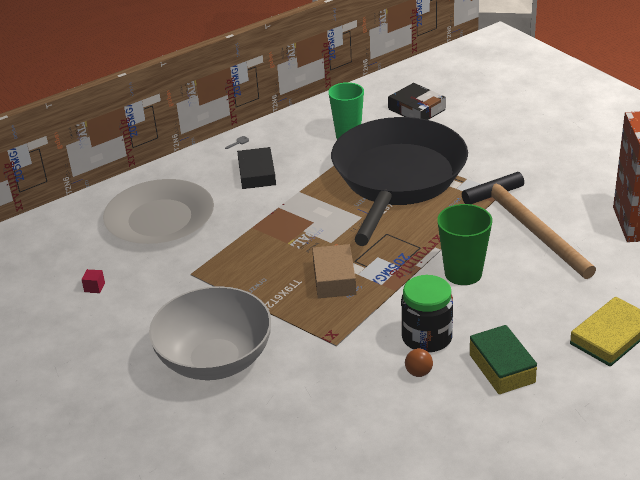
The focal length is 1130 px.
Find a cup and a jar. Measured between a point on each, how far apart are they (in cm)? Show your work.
Cup: pixel (346, 106), depth ≈ 205.1 cm
Jar: pixel (427, 313), depth ≈ 159.6 cm
Gap across the image ≈ 36.0 cm
Depth gap = 205.1 − 159.6 = 45.5 cm
Straight-line distance = √(gap across the image² + depth gap²) = √(36.0² + 45.5²) = 58.0 cm
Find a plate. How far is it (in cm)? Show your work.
Location: (158, 211)
Opposite edges: (103, 219), (213, 203)
Size in the image = √((213 − 103)² + (219 − 203)²) = 111 px
Real size ≈ 18.8 cm
Depth = focal length × real size ÷ size in the image = 1130 × 18.8 ÷ 111 = 191.4 cm
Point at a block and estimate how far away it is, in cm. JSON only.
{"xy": [93, 281], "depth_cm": 178.2}
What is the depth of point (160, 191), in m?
1.997
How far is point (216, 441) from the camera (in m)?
1.529
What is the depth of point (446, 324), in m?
1.618
